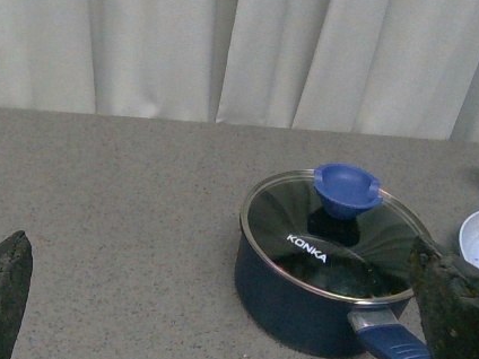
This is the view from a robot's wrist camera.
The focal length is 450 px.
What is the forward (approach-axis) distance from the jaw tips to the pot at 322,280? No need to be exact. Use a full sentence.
The along-axis distance from the fingertips to the pot at 322,280 works out to 181 mm.
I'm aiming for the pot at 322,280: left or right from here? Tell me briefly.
The pot at 322,280 is positioned to the gripper's right.
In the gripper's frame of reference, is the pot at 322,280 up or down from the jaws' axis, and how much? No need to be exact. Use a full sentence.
The up/down move of the end effector in its own frame that lines it up with the pot at 322,280 is 186 mm down.
